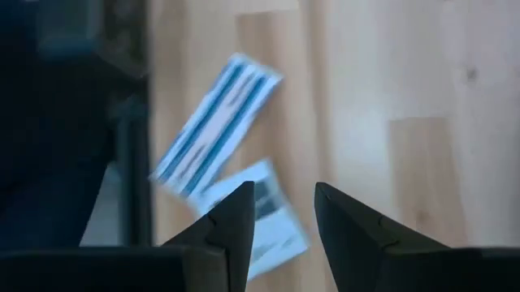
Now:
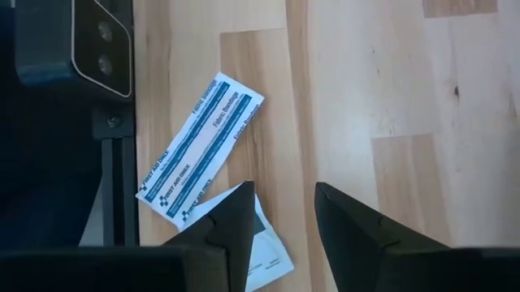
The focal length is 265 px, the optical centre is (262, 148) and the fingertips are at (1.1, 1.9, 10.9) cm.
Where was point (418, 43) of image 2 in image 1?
[432, 27]
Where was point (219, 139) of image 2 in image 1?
[235, 120]
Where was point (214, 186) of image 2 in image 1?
[229, 166]
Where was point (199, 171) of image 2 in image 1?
[214, 152]
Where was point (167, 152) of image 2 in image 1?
[183, 133]
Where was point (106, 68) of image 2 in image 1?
[124, 44]
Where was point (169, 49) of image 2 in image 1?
[184, 27]
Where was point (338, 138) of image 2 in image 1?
[352, 120]
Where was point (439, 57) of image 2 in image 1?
[453, 41]
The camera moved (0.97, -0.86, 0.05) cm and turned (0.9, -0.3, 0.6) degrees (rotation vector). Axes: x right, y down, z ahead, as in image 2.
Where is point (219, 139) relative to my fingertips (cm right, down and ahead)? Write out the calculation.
Same point in image 1: (235, 120)
Lens distortion: small
With the camera's turn undone = (235, 120) rotated by (-0.9, 0.3, -0.6) degrees = (236, 124)
Parallax in x = 236 − 219 = 17 px
Pixels from centre = 236 − 262 = -26 px
Depth = (focal length × move right − pixels from centre × move ahead) ÷ parallax = (265 × 0.97 − (-26) × 0.05) ÷ 17 = (257.05 − (-1.3)) ÷ 17 = 258.35 ÷ 17 = 15.2 cm
Right of the camera = (x − centre x) × depth ÷ focal length = (219 − 262) × 15.2 ÷ 265 = -2.5 cm
Down from the camera = (y − centre y) × depth ÷ focal length = (139 − 148) × 15.2 ÷ 265 = -0.5 cm
Offset = (right, down, depth) − fingertips = (-2.5, -0.5, 15.2) − (1.1, 1.9, 10.9) = (-3.6, -2.4, 4.3) cm
Would the fingertips close on that exact spot? no
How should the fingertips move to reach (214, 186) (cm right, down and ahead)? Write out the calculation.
Same point in image 1: (229, 166)
Lens distortion: small
With the camera's turn undone = (229, 166) rotated by (-0.9, 0.3, -0.6) degrees = (231, 171)
Parallax in x = 231 − 214 = 17 px
Pixels from centre = 231 − 262 = -31 px
Depth = (focal length × move right − pixels from centre × move ahead) ÷ parallax = (265 × 0.97 − (-31) × 0.05) ÷ 17 = (257.05 − (-1.55)) ÷ 17 = 258.6 ÷ 17 = 15.2 cm
Right of the camera = (x − centre x) × depth ÷ focal length = (214 − 262) × 15.2 ÷ 265 = -2.8 cm
Down from the camera = (y − centre y) × depth ÷ focal length = (186 − 148) × 15.2 ÷ 265 = 2.2 cm
Offset = (right, down, depth) − fingertips = (-2.8, 2.2, 15.2) − (1.1, 1.9, 10.9) = (-3.9, 0.3, 4.3) cm
Would the fingertips close on that exact spot? no
